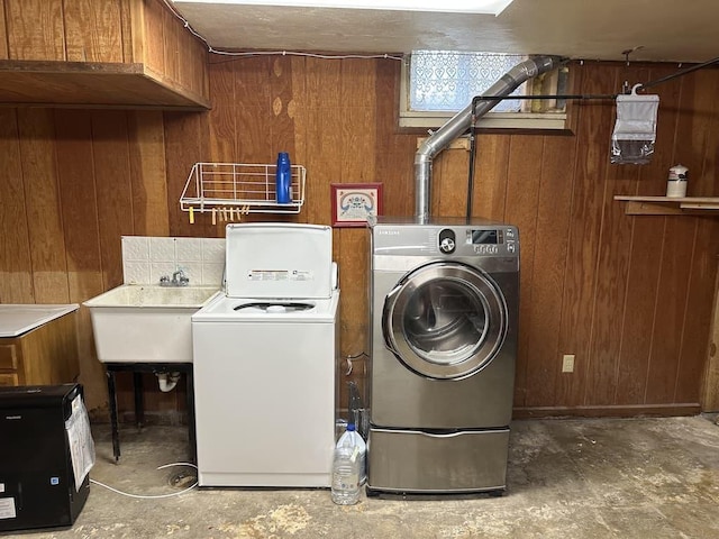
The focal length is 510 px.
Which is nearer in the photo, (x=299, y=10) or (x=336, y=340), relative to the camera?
(x=299, y=10)

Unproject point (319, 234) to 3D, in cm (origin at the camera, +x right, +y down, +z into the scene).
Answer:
(-20, -18, 260)

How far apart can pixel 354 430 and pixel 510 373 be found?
76 centimetres

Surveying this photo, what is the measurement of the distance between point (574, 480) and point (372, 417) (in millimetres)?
1054

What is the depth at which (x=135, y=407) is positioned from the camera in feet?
9.23

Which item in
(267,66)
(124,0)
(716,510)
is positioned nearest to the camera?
(124,0)

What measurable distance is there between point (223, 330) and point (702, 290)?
2.75 m

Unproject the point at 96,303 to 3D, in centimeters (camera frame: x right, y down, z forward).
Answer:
(-118, 15, 228)

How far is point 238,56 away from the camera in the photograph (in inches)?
103

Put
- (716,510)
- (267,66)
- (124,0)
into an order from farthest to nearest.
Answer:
(267,66)
(716,510)
(124,0)

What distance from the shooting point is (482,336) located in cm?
215

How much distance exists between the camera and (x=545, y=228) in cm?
286

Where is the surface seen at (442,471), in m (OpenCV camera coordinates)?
(0.36, 0.88, 2.22)

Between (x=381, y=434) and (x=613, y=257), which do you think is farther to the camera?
(x=613, y=257)

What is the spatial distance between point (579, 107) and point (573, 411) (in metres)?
1.77

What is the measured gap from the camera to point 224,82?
2.63 metres

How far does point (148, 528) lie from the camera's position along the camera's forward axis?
202 centimetres

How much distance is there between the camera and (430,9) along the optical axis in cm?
200

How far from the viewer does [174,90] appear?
2092 mm

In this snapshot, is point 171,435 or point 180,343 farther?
point 171,435

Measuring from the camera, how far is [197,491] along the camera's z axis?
226cm

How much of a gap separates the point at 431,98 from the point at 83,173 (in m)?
1.89

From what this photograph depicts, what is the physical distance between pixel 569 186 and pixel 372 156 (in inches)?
43.9
